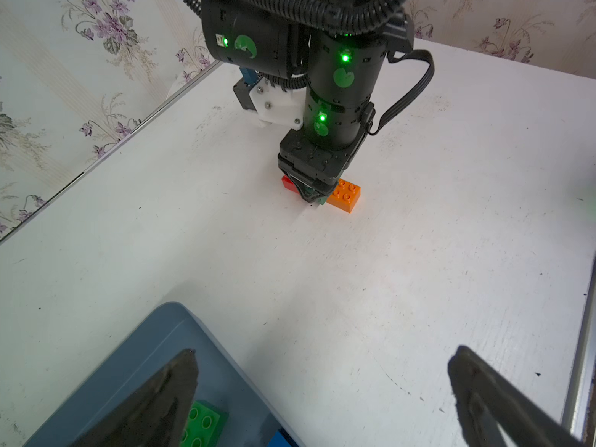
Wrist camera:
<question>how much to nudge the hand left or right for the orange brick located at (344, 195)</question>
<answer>From here, 2.5 centimeters right.</answer>
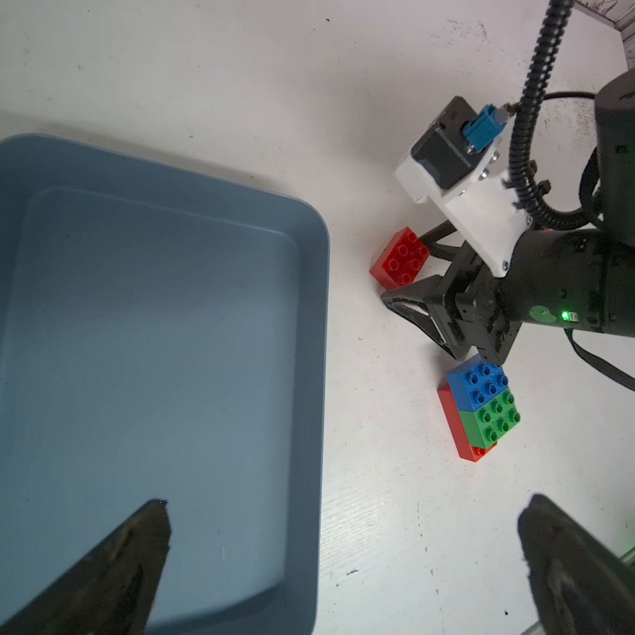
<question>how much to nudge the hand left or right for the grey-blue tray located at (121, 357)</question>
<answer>From here, 14.0 centimeters left.</answer>
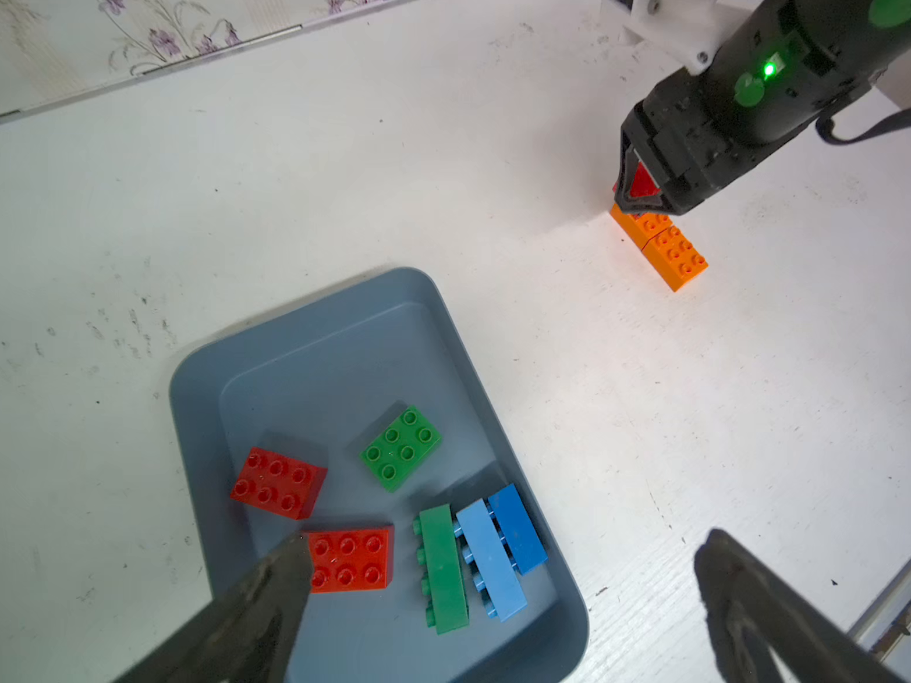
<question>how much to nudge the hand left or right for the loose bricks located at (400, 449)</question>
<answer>From here, 7.4 centimeters left.</answer>
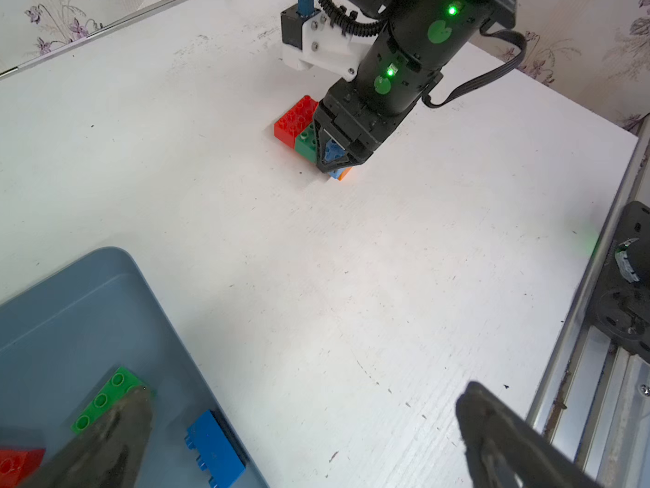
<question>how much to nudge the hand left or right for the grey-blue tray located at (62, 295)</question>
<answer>From here, 22.3 centimeters left.</answer>
